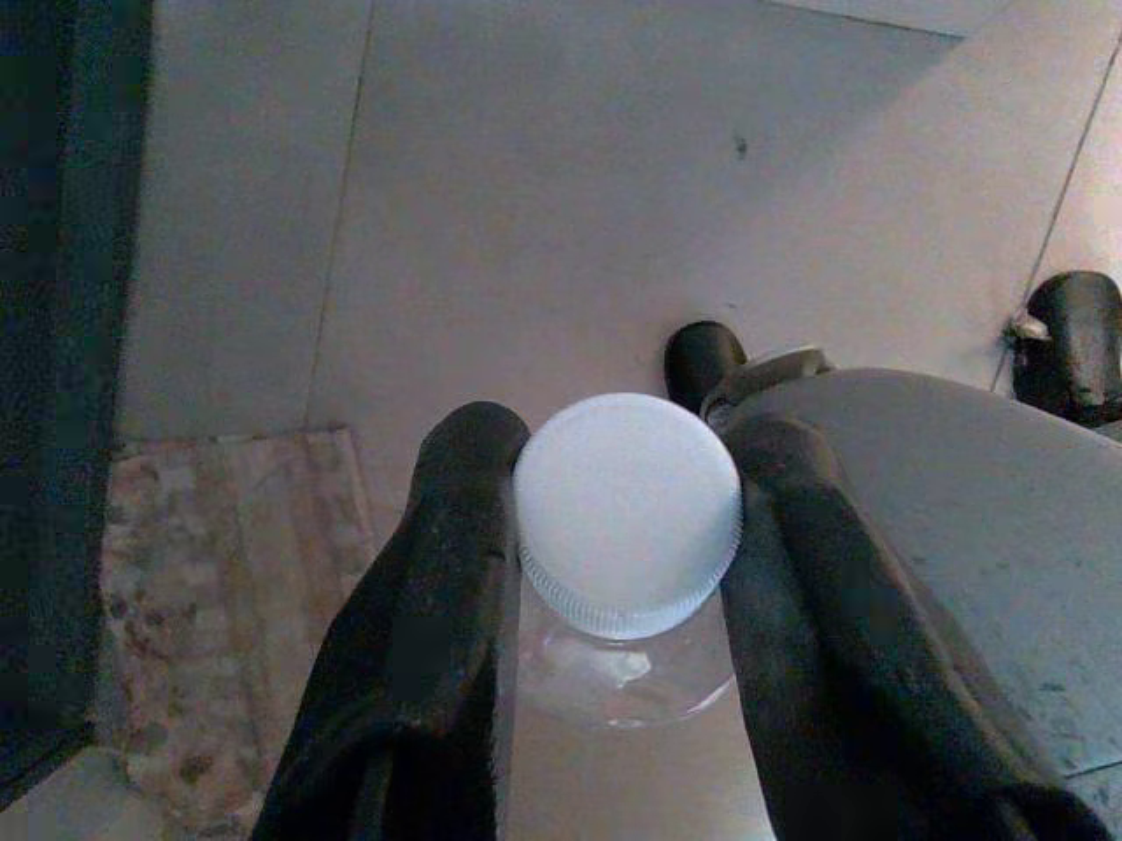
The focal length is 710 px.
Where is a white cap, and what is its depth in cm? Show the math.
Position in the image: (624, 482)
Endpoints: (627, 395), (627, 638)
Size in the image = 638 - 395 = 243 px
True size ~ 3.0 cm
Distance from the camera = focal length * true size / size in the image = 710 * 3.0 / 243 = 8.8 cm
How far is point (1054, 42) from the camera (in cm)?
55.1
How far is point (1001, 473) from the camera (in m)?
0.122
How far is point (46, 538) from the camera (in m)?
0.666
